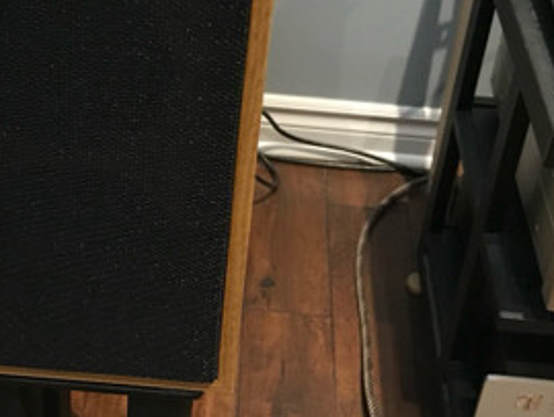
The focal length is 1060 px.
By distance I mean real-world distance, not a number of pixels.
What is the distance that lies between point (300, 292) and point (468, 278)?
1.05 ft

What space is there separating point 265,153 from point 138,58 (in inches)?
42.9

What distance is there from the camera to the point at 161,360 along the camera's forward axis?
0.61 metres

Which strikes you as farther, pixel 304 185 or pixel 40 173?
pixel 304 185

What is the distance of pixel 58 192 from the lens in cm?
53

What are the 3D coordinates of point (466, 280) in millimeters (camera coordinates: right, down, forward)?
(184, 69, 1094)

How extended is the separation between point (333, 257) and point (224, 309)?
837mm

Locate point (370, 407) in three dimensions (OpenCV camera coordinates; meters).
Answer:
(0.10, 0.22, 1.21)

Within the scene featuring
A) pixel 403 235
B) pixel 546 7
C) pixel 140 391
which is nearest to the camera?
pixel 140 391

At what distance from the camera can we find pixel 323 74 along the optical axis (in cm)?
150

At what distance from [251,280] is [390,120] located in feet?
1.07

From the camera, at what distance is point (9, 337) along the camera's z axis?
60 cm

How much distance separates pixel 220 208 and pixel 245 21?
11 cm

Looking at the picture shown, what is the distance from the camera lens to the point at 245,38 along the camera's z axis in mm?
479

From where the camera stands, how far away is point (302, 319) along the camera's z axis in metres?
1.33

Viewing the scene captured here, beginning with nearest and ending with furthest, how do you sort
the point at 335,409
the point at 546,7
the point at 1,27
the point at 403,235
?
the point at 1,27 → the point at 546,7 → the point at 335,409 → the point at 403,235

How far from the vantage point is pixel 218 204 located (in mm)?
540

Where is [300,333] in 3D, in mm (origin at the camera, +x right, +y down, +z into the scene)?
(26, 149, 1313)

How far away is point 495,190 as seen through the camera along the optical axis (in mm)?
1030

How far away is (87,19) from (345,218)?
104 cm

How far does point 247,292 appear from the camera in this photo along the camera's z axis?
1358 mm

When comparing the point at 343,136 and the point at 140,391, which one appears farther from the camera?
the point at 343,136

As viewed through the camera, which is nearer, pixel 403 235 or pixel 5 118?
pixel 5 118
